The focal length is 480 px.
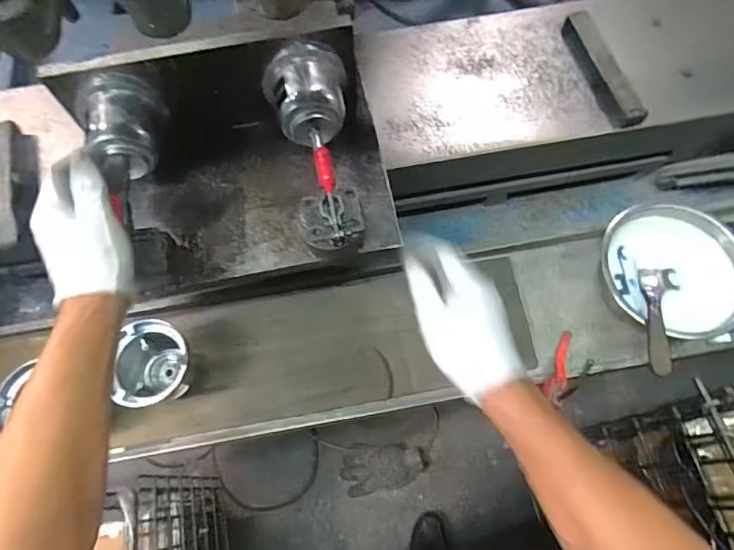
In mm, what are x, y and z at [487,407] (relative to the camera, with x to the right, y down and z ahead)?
(94, 103, 377)

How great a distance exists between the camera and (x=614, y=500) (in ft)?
1.133

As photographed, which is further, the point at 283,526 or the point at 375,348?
the point at 283,526

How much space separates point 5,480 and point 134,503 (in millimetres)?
583

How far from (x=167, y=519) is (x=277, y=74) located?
2.647ft

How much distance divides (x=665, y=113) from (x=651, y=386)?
0.868 metres

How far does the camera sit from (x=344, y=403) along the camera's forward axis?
58.7 cm

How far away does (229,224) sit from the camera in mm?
535

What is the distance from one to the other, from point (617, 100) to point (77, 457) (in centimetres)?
69.3

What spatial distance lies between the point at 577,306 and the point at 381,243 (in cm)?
29.4

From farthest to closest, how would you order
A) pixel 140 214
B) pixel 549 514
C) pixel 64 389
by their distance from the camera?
pixel 140 214 > pixel 549 514 > pixel 64 389

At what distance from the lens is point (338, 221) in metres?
0.455

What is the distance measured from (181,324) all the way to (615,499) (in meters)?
0.490

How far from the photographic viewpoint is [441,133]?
63.7 cm

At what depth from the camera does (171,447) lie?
58.0 cm

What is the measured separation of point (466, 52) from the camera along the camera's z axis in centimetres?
69.1

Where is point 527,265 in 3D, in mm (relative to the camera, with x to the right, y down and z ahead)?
(222, -13, 664)

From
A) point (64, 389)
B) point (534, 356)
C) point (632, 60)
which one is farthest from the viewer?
point (632, 60)

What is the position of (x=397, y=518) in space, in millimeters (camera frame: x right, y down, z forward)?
(78, 627, 1241)

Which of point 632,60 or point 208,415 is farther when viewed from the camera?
point 632,60

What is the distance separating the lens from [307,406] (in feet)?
1.948

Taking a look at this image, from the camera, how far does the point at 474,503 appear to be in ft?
4.065

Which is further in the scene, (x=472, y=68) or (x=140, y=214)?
(x=472, y=68)
